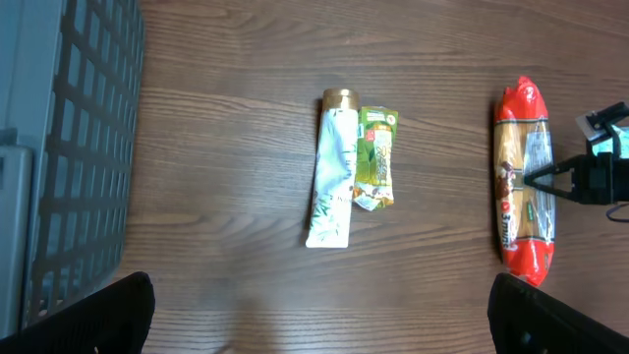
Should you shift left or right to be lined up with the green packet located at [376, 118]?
right
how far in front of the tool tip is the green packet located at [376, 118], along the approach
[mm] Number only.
353
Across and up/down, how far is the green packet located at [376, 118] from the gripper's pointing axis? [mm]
82 to the right, then 46 down
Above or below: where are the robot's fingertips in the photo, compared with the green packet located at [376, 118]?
below
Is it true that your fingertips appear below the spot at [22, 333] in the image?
no
